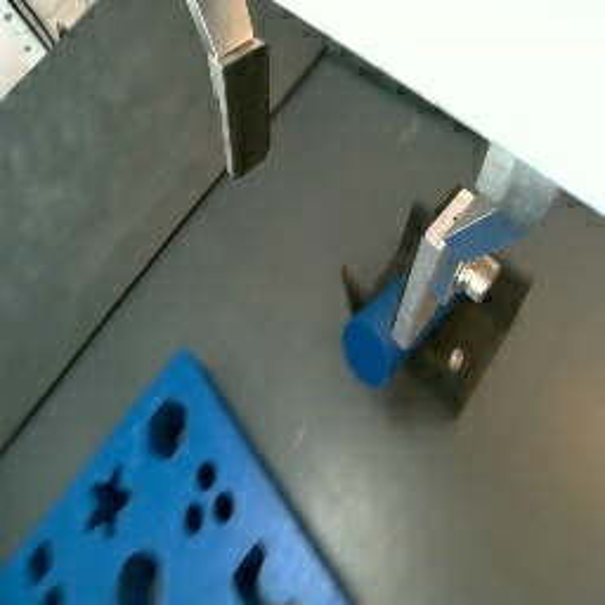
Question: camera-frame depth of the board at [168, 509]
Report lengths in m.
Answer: 0.310 m

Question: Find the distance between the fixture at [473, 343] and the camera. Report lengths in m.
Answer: 0.334 m

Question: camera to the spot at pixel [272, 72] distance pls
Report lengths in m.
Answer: 0.513 m

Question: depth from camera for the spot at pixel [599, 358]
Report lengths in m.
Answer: 0.309 m

